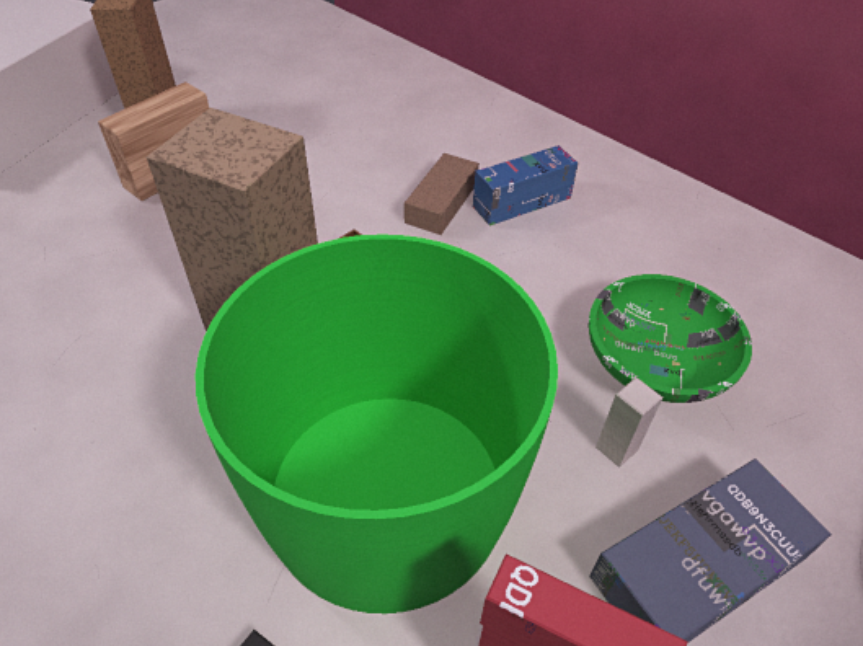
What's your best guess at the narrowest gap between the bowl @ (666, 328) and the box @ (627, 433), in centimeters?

Around 1.6 cm.

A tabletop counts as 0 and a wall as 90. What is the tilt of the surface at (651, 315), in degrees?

Around 36°.

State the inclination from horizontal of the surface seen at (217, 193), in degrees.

Around 90°.

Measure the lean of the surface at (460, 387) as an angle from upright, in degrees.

Around 7°.

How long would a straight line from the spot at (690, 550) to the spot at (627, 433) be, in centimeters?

Around 6.8 cm.

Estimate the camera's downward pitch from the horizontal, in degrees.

Around 48°.

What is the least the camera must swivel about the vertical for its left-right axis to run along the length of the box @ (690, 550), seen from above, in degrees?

Around 30°.

